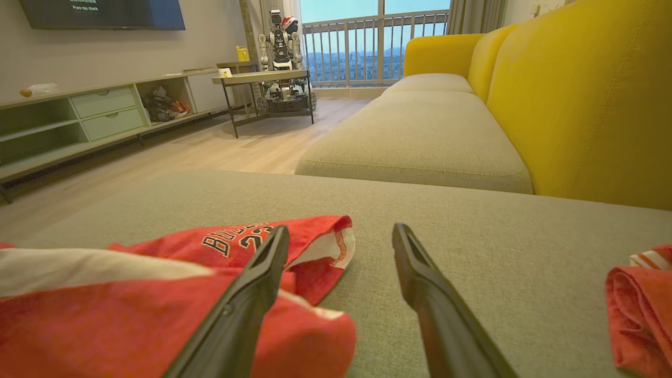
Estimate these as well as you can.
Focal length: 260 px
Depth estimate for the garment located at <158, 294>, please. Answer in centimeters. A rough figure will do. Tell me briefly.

Close to 14 centimetres.

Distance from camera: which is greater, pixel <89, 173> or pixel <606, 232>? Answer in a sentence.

It would be pixel <89, 173>.

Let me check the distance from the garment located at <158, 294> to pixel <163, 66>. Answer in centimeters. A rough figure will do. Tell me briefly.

Roughly 311 centimetres.

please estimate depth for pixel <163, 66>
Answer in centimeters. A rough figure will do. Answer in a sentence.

I'd say 242 centimetres.

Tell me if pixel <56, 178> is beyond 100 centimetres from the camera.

Yes.

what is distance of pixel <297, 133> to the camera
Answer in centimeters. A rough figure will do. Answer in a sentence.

Its depth is about 220 centimetres.

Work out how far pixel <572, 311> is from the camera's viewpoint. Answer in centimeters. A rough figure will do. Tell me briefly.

Maybe 19 centimetres.

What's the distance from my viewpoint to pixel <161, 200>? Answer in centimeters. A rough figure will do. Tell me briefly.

41 centimetres or so.

